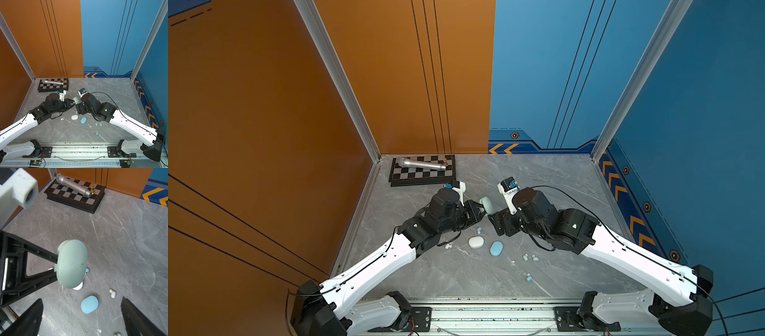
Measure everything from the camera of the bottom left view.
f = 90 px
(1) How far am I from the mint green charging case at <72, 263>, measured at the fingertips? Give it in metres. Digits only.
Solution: 0.043
